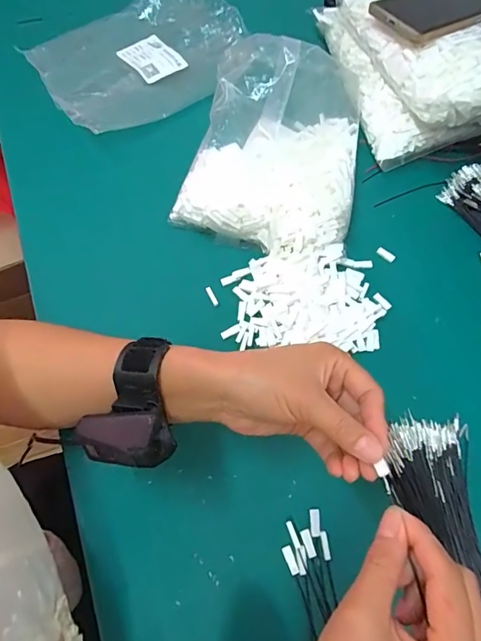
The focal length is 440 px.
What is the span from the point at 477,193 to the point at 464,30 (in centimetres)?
17.9

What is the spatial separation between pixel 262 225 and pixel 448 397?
241 millimetres

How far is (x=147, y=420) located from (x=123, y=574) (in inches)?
5.61

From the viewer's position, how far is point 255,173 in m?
0.454

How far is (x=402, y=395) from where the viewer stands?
0.406m

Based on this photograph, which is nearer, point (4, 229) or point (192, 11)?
point (192, 11)

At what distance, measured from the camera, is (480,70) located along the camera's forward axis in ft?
1.409

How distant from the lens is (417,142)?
0.478 meters

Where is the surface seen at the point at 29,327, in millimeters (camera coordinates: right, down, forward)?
(-168, 4, 356)

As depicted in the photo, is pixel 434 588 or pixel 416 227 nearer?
pixel 434 588

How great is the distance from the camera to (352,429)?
0.892 feet

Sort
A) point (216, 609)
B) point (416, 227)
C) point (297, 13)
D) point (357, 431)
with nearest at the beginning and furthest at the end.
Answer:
point (357, 431) < point (216, 609) < point (416, 227) < point (297, 13)

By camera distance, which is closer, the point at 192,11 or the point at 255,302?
the point at 255,302

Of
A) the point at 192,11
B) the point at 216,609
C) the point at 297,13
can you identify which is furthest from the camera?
the point at 297,13

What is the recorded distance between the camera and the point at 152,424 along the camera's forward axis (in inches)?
11.29

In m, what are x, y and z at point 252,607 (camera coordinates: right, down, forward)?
(0.010, 0.213, 0.342)

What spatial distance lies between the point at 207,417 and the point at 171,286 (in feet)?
1.370

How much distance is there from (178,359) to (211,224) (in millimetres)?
176

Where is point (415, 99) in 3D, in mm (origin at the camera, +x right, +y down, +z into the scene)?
(185, -234, 441)

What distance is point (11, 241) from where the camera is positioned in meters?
1.359

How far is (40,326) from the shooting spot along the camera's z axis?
1.170ft

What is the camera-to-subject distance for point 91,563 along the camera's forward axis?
347 mm

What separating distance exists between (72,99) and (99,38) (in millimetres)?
122
